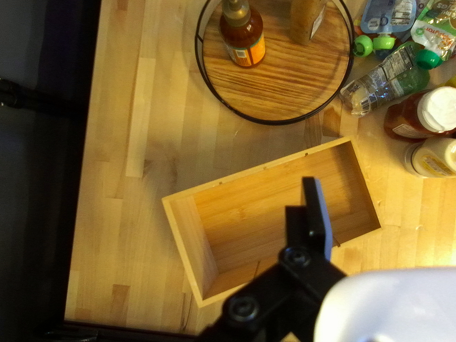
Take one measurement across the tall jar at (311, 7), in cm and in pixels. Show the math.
True size: about 4.4 cm
Endpoints: (291, 2), (324, 11)
Size in the image = sqrt((324 - 291)^2 + (11 - 2)^2) = 34 px
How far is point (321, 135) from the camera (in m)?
0.573
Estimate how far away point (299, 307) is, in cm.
10.3
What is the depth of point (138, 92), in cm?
58.0
